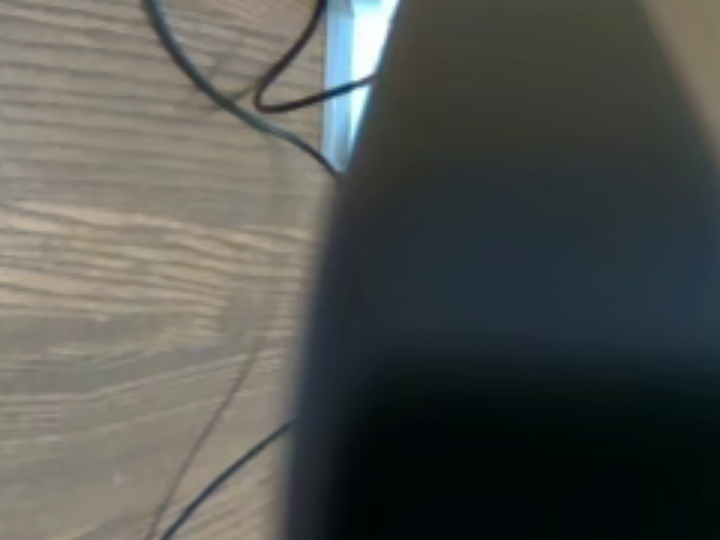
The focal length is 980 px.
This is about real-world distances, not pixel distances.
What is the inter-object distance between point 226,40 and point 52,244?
16.9cm

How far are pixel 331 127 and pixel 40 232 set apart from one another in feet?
0.840

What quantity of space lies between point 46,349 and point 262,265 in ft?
0.594

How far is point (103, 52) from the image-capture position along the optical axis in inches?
19.37

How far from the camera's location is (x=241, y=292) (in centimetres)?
61.2

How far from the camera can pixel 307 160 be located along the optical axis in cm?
66.3

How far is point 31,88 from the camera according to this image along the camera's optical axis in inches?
17.93

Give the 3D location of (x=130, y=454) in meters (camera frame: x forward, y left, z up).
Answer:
(0.536, 0.123, -0.101)

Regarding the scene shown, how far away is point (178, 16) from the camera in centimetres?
53.6

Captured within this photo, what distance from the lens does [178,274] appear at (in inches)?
21.94

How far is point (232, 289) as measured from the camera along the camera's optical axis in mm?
602

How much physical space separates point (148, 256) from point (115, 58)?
10.3 centimetres

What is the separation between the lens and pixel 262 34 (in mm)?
605

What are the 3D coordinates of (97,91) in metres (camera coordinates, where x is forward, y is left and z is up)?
(0.490, 0.125, 0.085)

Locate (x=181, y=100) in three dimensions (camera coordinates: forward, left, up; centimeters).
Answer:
(54.4, 9.5, 9.0)

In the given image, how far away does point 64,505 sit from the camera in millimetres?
494
